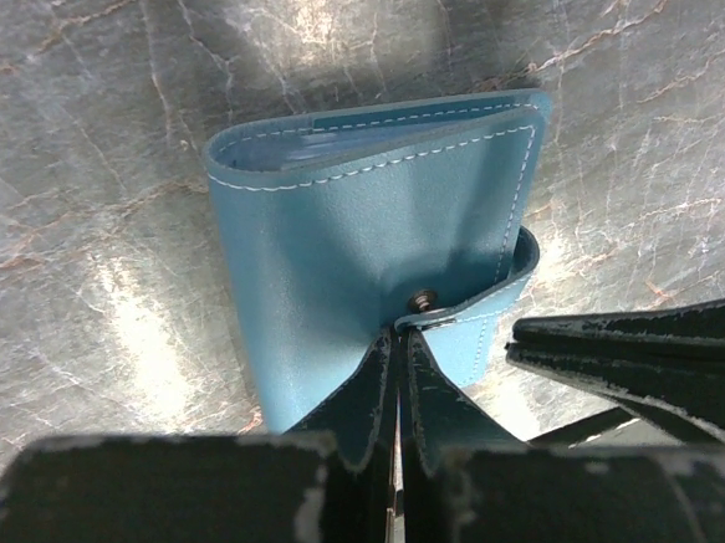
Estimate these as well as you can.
The spot at pixel (637, 158) further away than the spot at pixel (9, 517)? Yes or no?
yes
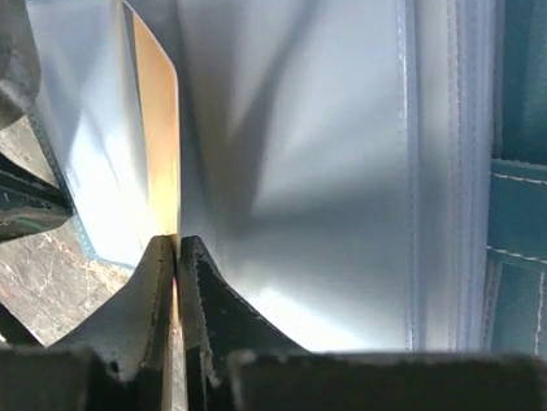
The spot at pixel (299, 294) further away than the spot at pixel (372, 236)? Yes or no?
yes
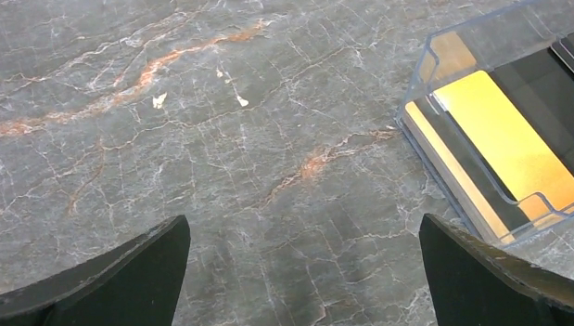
The spot at pixel (405, 272) further away than the spot at pixel (131, 293)? Yes or no?
yes
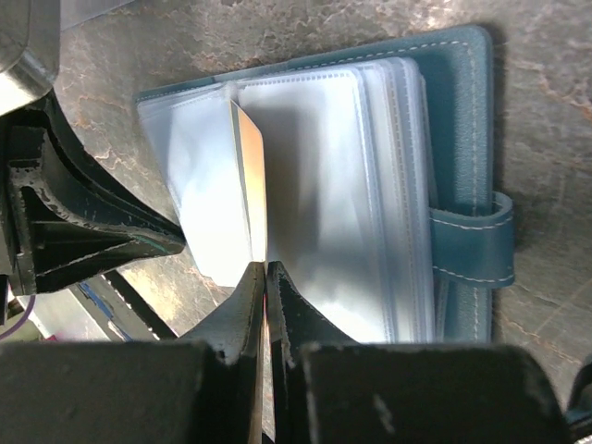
The spot at pixel (530, 129) further away than the spot at pixel (199, 413)? Yes or no?
yes
